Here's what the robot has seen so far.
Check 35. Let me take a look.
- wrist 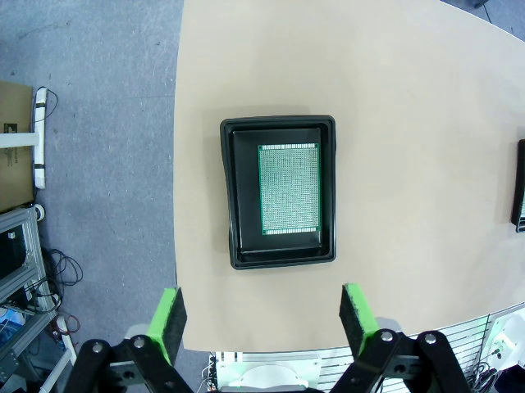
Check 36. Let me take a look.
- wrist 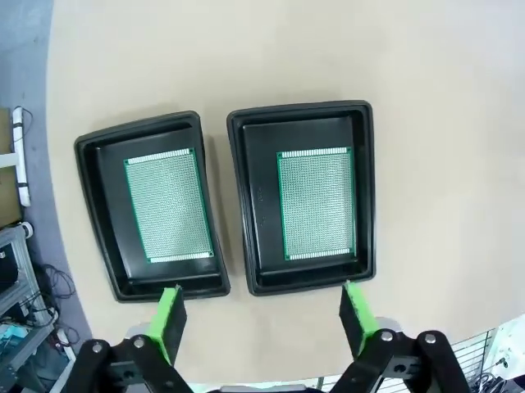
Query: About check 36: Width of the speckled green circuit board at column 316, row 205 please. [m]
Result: 0.083 metres.
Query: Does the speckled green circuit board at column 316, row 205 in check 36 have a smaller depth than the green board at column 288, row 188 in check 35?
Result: Yes.
